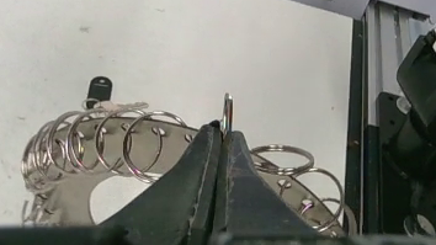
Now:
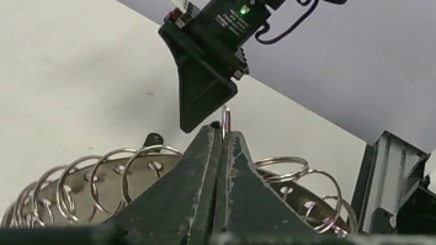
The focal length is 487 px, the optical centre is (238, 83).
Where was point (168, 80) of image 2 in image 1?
[105, 8]
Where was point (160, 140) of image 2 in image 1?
[108, 84]
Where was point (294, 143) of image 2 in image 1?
[270, 41]
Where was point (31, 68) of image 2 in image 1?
out of view
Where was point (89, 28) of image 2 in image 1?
out of view
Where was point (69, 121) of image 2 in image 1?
out of view
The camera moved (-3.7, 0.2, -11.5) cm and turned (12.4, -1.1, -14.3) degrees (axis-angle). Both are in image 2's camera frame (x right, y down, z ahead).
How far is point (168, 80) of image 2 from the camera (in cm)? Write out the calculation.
Same point in image 1: (105, 8)
Lens distortion: small
Without the rotation = (105, 8) rotated by (-12.4, 1.1, 14.3) degrees = (126, 84)
Disparity in x = 126 - 168 = -42 px
Pixels from centre = 126 - 238 = -112 px
Depth = (focal length · move right - pixels from centre · move ahead) / disparity = (487 · (-3.7) - (-112) · (-11.5)) / (-42) = (-1801.9 - 1288) / (-42) = -3089.9 / (-42) = 73.6 cm
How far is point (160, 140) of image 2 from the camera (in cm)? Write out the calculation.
Same point in image 1: (108, 84)
Lens distortion: small
Without the rotation = (108, 84) rotated by (-12.4, 1.1, 14.3) degrees = (106, 158)
Disparity in x = 106 - 160 = -54 px
Pixels from centre = 106 - 238 = -132 px
Depth = (focal length · move right - pixels from centre · move ahead) / disparity = (487 · (-3.7) - (-132) · (-11.5)) / (-54) = (-1801.9 - 1518) / (-54) = -3319.9 / (-54) = 61.5 cm
